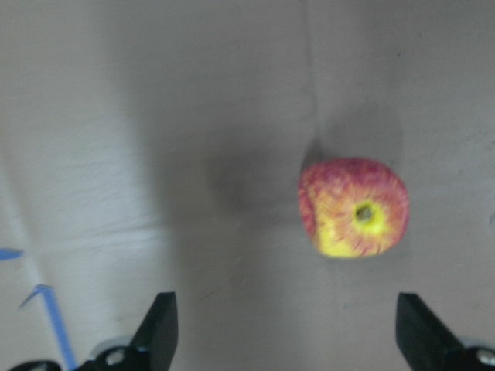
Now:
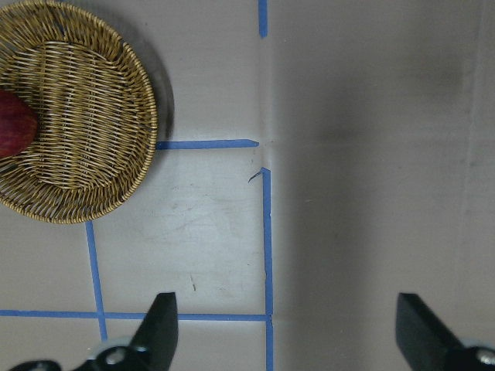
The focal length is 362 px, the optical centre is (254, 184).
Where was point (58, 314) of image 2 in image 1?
out of view
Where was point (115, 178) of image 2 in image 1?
out of view
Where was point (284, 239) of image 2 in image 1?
hidden
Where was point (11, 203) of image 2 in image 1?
out of view
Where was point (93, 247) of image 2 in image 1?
out of view
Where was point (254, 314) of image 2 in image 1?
out of view
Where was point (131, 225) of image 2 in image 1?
out of view
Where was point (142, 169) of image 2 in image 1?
out of view
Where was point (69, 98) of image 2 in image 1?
out of view
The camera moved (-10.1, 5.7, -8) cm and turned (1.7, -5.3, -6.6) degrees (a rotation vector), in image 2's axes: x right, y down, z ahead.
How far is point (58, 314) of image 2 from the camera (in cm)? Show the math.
In image 1: out of view, so can't triangulate
Depth by eye: about 51.1 cm
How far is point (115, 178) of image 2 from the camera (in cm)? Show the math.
In image 1: out of view, so can't triangulate
Depth by eye: about 44.6 cm
